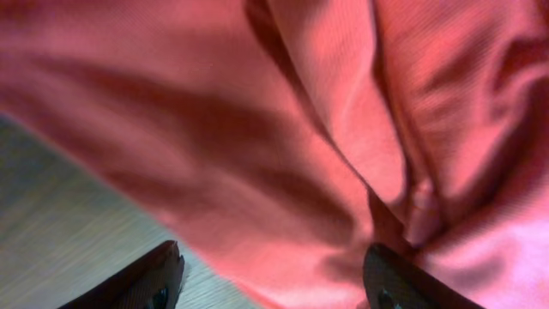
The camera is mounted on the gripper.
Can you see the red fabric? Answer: yes
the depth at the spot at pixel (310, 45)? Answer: 8.0 centimetres
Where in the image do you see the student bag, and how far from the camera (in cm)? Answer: not found
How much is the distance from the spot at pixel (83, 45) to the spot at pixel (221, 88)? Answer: 4.2 centimetres
